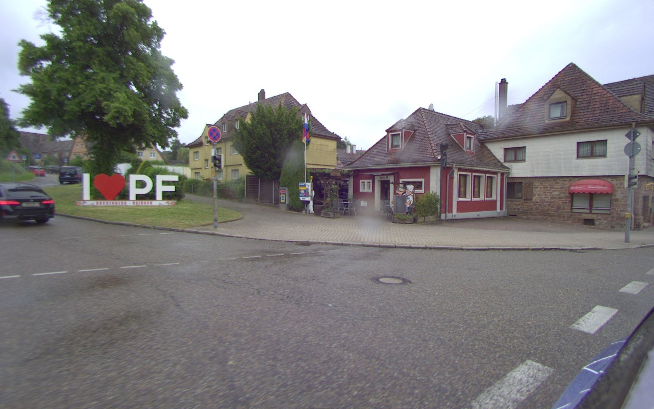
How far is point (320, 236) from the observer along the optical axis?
41.2ft

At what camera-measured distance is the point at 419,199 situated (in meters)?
17.8

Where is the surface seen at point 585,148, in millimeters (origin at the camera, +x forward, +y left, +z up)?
(22285, -17333, 3298)

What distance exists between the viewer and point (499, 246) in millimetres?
11724

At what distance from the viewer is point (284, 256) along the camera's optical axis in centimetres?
897

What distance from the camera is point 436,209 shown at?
18.8 metres

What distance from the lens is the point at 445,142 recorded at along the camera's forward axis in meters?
18.5

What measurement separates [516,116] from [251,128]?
66.1 ft

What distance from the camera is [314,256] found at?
355 inches

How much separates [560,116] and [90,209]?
2947 centimetres

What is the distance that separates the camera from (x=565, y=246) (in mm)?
12316

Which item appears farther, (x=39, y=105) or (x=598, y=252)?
(x=39, y=105)

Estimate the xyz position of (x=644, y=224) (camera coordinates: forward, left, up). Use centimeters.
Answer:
(1990, -1894, -132)

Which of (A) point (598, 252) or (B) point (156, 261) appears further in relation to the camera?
(A) point (598, 252)

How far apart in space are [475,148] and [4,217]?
25230mm

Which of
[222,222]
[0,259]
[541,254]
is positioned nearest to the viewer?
[0,259]

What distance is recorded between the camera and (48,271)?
6.49 m

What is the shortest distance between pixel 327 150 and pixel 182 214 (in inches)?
884

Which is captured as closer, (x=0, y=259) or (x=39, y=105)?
(x=0, y=259)

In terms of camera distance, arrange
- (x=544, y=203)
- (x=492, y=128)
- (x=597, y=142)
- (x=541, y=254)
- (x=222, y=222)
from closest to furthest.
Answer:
(x=541, y=254) < (x=222, y=222) < (x=597, y=142) < (x=544, y=203) < (x=492, y=128)

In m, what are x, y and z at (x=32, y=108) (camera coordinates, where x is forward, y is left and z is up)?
(19.52, 16.75, 5.11)

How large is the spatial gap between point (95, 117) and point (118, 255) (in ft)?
66.3

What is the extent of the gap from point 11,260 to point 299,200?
1433 cm
